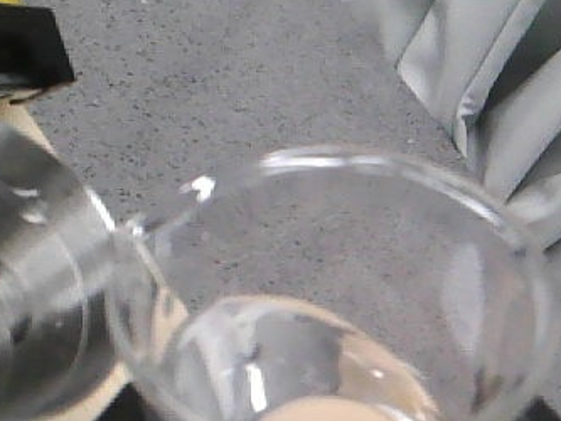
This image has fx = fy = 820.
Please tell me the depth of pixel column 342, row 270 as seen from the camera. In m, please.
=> I'd estimate 0.119 m.
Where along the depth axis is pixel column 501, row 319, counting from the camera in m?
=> The camera is 0.100 m from pixel column 501, row 319.
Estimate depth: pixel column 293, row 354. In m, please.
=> Close to 0.120 m.
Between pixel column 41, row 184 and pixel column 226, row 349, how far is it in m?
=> About 0.035 m, straight-line.
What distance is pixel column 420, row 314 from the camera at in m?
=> Approximately 0.116 m.
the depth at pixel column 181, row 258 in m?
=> Roughly 0.104 m.
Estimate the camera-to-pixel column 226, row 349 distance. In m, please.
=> Approximately 0.112 m.
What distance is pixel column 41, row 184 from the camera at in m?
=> 0.118 m from the camera.
